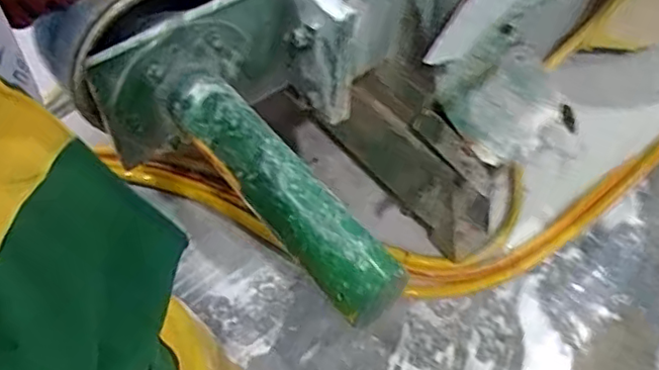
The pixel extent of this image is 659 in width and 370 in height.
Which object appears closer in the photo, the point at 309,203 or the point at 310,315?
the point at 309,203

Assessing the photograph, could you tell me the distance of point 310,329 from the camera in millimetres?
1305

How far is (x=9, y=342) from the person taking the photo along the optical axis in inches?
8.69

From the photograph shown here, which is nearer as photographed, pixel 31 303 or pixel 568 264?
pixel 31 303

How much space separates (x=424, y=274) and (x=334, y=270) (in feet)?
2.42

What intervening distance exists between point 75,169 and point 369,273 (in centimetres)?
45.7

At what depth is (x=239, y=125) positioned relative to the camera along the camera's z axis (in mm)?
773

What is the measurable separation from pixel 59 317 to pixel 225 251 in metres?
1.15

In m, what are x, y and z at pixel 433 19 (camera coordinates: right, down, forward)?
(0.185, -0.295, 1.100)

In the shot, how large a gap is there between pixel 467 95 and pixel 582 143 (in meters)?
0.59

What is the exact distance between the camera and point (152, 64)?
0.77 meters

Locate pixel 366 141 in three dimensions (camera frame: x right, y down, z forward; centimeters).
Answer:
(8.2, -9.8, 137.6)

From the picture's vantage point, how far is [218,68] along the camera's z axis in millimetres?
868

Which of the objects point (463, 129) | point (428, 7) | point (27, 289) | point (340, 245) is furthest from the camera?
point (463, 129)

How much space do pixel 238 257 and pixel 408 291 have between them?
0.39 m

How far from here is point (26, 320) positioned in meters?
0.23

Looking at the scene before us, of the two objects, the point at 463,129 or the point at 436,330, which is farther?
the point at 436,330

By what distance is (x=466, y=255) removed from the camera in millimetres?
1398

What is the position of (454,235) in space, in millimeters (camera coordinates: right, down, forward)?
(267, 107, 1317)

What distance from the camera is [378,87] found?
1245mm

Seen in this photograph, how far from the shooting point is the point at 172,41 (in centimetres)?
78.1

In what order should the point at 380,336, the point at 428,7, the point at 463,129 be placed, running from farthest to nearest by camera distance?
the point at 380,336 > the point at 463,129 > the point at 428,7

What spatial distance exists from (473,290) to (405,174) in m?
0.31
